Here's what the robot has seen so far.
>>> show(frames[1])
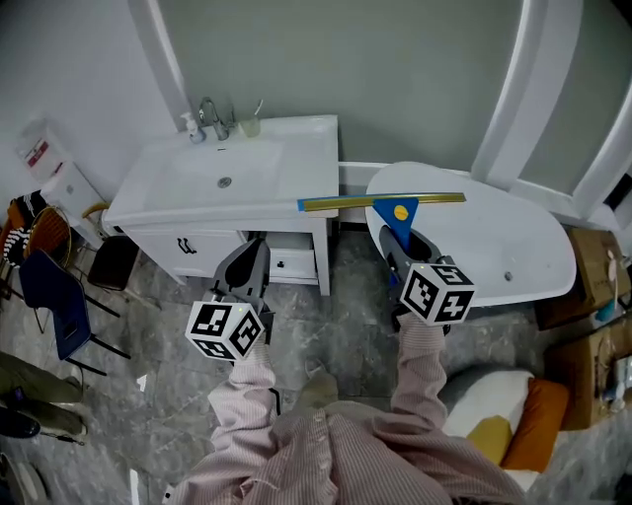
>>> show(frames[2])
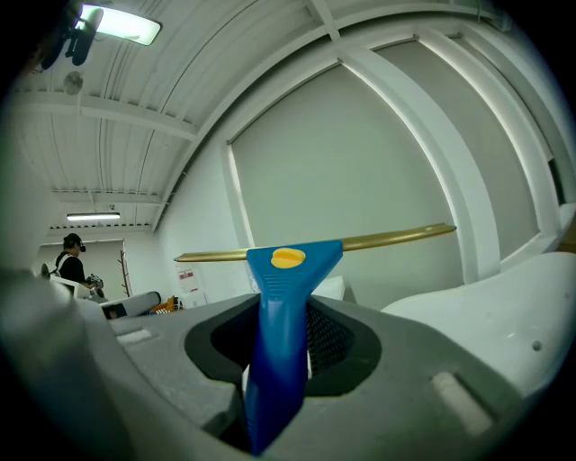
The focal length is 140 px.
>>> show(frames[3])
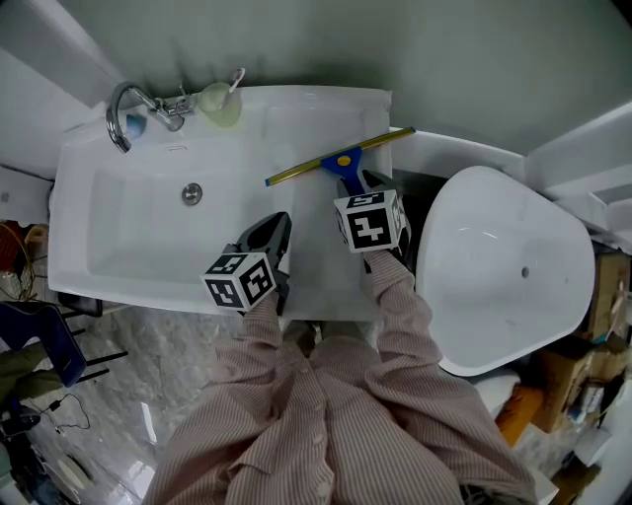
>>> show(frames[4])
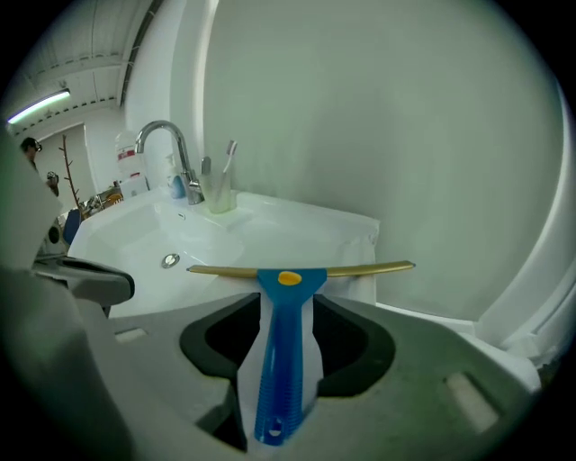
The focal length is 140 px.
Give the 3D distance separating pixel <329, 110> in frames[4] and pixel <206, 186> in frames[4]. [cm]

35.7

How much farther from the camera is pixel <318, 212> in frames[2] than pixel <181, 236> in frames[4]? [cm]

57.1

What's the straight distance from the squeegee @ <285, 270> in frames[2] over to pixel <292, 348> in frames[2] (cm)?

5.6

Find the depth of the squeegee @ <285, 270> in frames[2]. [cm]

10.3

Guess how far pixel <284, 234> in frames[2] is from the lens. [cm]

111.4

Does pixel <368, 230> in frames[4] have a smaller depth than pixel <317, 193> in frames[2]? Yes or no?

Yes.

